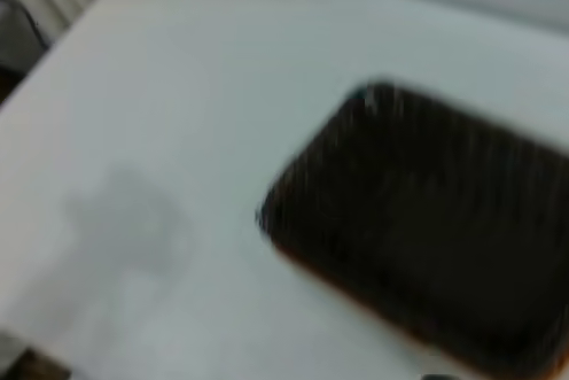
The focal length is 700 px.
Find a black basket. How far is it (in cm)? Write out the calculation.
Pixel: (488, 243)
Opposite edges: (399, 326), (505, 129)
Size in pixels = sqrt((505 - 399)**2 + (326 - 129)**2) = 224 px
True size ~ 20.2 cm
Depth = focal length * true size / size in pixels = 700 * 20.2 / 224 = 63.1 cm
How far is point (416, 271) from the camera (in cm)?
68.4
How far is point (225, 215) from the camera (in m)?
0.770
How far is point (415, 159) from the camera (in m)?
0.717
